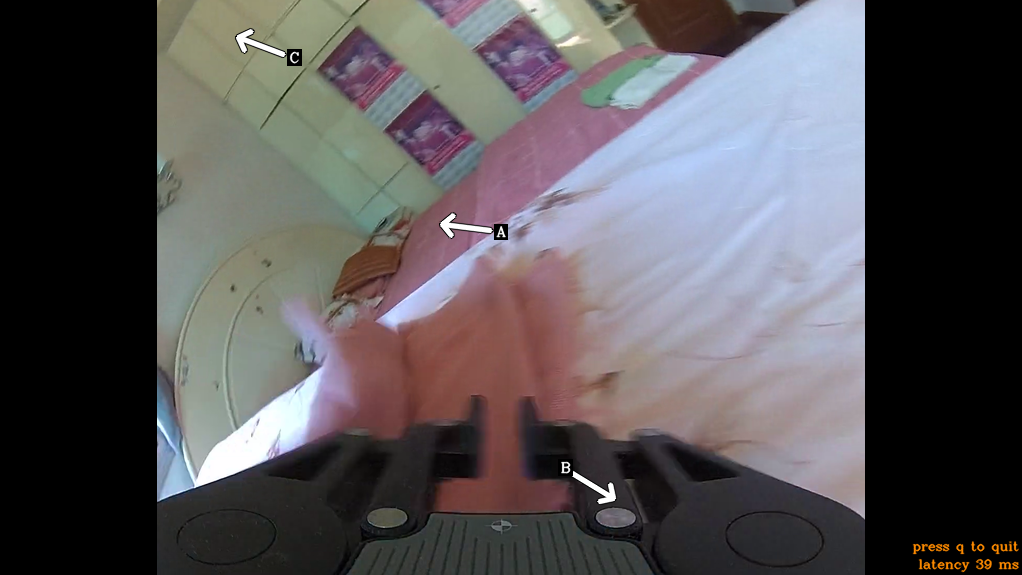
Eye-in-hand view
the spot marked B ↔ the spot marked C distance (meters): 2.73
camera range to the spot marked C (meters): 1.54
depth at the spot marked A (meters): 1.61
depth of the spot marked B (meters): 0.06
